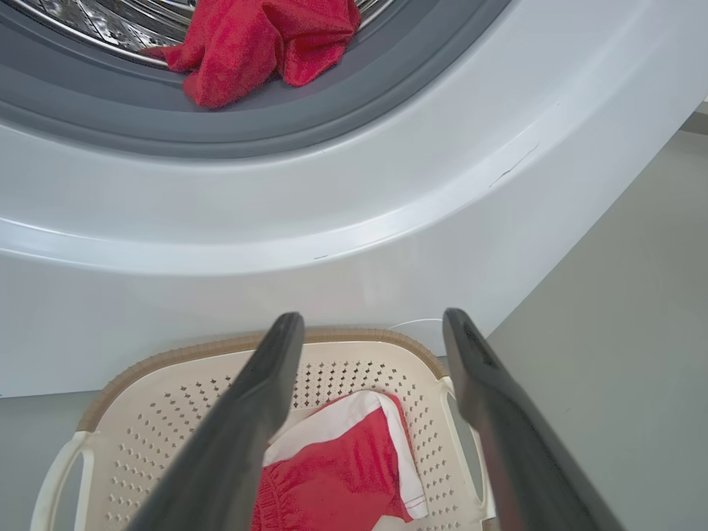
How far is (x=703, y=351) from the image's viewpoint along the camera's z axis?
578 mm

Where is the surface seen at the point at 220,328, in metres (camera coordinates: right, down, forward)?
(-0.117, 0.057, 0.327)

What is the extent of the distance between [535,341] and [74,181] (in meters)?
0.58

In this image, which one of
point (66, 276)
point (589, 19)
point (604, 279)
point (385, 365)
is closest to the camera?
point (589, 19)

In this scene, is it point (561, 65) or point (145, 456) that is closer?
point (561, 65)

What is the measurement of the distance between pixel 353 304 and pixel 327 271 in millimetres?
59

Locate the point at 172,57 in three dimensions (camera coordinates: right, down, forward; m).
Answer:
(-0.113, -0.130, 0.235)

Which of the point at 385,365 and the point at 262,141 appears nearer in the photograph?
the point at 262,141

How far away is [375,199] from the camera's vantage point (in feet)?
0.84

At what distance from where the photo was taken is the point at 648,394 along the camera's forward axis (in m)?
0.51

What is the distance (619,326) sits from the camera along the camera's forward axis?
588 millimetres

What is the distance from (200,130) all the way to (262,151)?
1.31 inches

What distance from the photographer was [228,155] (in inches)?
8.59

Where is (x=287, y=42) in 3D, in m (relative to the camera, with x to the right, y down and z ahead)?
(-0.036, -0.124, 0.207)

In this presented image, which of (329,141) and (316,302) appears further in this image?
(316,302)

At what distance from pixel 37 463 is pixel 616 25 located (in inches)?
23.34

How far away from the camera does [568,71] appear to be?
0.20 m

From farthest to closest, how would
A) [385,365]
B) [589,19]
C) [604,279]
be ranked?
[604,279], [385,365], [589,19]

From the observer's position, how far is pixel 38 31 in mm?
215

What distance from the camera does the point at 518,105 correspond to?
0.21 metres

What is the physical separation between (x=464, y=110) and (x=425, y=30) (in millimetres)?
53

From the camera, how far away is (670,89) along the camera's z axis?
194mm

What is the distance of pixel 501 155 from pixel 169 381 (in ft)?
1.06
